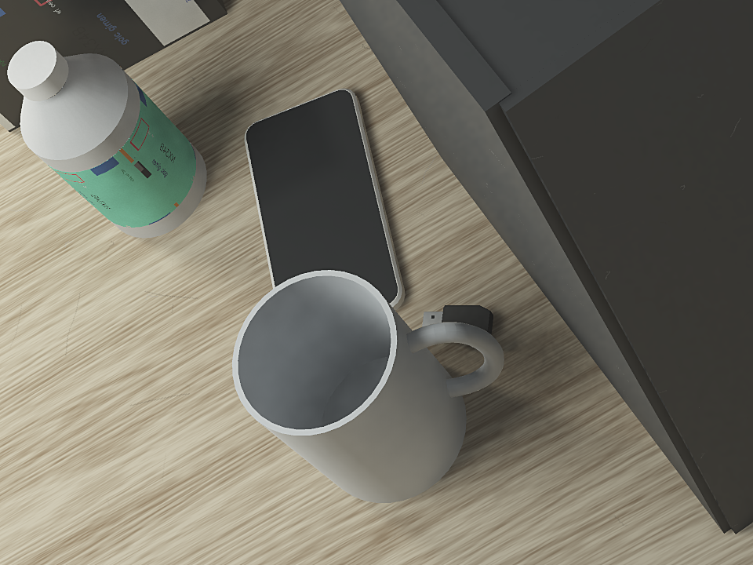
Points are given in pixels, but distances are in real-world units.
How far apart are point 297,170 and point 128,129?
0.107 m

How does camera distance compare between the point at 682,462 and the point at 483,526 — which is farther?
the point at 483,526

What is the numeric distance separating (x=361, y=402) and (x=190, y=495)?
11.1cm

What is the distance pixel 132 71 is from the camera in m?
1.004

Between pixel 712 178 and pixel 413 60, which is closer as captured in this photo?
pixel 712 178

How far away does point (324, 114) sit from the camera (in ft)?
3.040

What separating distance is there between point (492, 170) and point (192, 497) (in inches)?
15.26

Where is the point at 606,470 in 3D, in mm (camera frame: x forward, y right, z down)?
(785, 116, 95)

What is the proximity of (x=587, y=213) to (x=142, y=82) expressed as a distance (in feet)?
1.936

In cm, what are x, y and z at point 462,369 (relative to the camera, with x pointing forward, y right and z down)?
(83.6, 4.6, 4.7)

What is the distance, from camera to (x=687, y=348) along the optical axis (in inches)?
22.17

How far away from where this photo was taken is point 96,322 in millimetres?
932

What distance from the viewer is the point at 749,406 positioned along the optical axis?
2.084 ft

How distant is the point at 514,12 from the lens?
0.412 metres

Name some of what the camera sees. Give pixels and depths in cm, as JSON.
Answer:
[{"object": "phone", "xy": [321, 195], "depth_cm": 90.4}, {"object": "bottle", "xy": [107, 139], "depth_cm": 85.6}]

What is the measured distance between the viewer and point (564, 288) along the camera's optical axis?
611 mm

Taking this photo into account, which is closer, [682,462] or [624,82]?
[624,82]

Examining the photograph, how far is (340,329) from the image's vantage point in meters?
0.813
